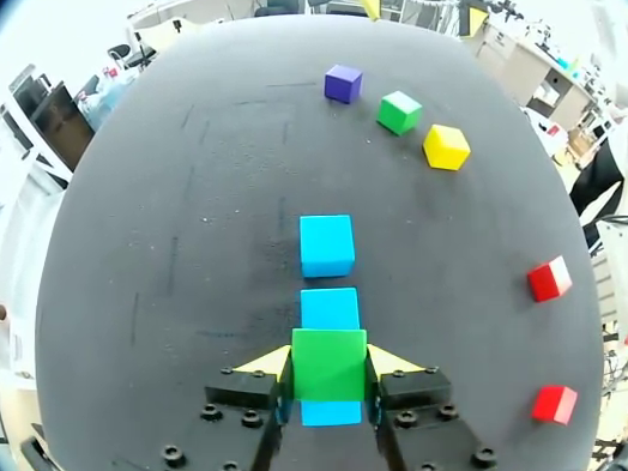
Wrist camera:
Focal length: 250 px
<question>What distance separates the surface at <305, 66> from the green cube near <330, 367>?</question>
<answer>My estimate is 34.5 cm.</answer>
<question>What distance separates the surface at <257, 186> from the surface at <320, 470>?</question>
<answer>My estimate is 21.6 cm.</answer>
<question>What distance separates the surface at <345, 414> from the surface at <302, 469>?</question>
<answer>My estimate is 6.5 cm.</answer>
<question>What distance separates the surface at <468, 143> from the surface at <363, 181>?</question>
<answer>My estimate is 14.8 cm.</answer>
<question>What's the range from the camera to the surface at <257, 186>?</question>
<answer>19.9 cm.</answer>
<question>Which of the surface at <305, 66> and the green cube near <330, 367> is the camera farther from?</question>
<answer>The surface at <305, 66> is farther.</answer>
